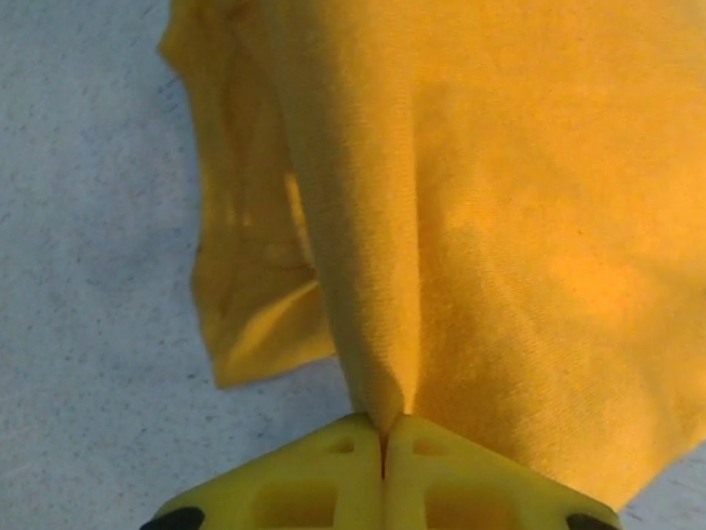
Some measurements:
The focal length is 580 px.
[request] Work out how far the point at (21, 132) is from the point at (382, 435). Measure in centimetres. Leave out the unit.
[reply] 42.1
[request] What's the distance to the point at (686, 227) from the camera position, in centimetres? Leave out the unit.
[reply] 19.5
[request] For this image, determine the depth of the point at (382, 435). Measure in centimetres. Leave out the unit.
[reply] 8.3
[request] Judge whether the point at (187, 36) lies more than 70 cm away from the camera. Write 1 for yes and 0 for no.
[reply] 0
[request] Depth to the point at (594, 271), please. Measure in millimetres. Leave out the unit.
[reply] 188
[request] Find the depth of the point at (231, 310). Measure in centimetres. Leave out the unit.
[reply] 31.3
